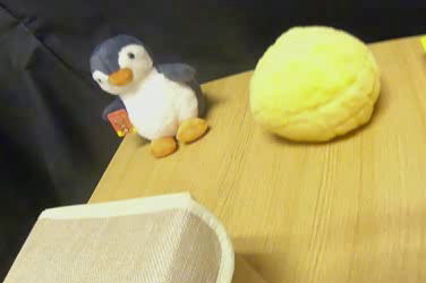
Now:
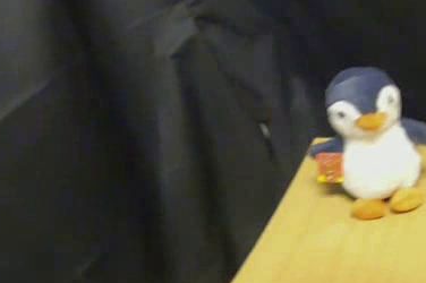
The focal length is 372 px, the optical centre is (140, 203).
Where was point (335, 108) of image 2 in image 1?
[94, 76]
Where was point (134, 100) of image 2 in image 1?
[1, 112]
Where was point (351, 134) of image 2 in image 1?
[116, 91]
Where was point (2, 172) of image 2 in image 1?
out of view
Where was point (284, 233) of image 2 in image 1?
[117, 187]
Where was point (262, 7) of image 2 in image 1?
[78, 8]
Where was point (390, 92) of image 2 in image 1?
[131, 49]
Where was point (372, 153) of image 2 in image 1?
[146, 103]
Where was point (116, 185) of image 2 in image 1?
[4, 182]
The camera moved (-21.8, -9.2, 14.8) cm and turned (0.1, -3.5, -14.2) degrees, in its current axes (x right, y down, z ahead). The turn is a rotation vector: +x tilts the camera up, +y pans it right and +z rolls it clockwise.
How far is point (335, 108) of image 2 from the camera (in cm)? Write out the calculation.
Same point in image 1: (94, 76)
Lens distortion: too large to triangulate
Depth ≈ 41.5 cm
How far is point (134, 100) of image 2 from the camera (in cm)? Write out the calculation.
Same point in image 1: (1, 112)
Lens distortion: too large to triangulate
Depth ≈ 77.9 cm
